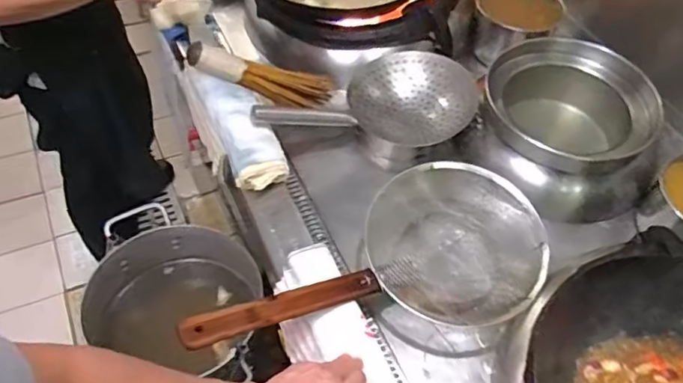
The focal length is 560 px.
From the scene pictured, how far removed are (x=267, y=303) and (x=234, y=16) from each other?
2.715 feet

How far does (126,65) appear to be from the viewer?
3.607 feet

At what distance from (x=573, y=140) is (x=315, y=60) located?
55.6cm

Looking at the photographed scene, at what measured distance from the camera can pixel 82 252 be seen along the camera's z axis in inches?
66.67

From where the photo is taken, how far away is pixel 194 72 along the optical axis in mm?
1023

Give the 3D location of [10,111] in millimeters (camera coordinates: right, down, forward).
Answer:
(-1152, -280, 1957)

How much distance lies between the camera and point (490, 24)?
4.094 feet

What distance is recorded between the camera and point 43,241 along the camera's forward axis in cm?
171.4

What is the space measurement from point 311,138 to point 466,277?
418mm

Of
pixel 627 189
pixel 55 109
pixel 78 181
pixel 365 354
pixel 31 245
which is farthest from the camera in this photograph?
pixel 31 245

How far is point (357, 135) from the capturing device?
3.701 feet

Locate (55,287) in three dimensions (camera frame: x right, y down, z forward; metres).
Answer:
(-0.850, 0.286, 1.668)

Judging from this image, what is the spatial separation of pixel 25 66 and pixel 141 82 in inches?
8.26

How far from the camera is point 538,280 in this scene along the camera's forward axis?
0.880m

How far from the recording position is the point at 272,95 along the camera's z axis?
42.63 inches

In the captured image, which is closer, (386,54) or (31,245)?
(386,54)

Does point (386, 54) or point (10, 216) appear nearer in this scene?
point (386, 54)

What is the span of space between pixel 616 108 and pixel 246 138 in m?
0.697

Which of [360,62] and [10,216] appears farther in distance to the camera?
[10,216]

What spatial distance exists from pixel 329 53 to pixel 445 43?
243mm

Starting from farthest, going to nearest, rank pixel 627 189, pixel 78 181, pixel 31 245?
pixel 31 245 → pixel 78 181 → pixel 627 189

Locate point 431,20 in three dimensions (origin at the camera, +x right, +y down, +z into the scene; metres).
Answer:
(0.188, -0.356, 1.169)

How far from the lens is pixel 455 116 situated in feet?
3.562
